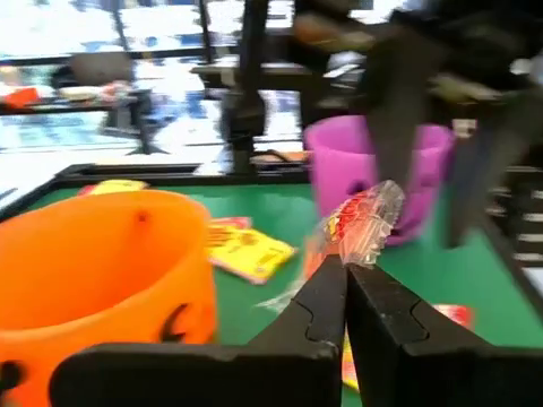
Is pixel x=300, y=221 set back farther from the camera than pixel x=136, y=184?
no
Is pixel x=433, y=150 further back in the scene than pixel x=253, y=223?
no
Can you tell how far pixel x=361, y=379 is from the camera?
8.0 cm
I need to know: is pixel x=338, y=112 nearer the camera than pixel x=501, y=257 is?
no
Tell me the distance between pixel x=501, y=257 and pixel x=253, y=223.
32.8 cm
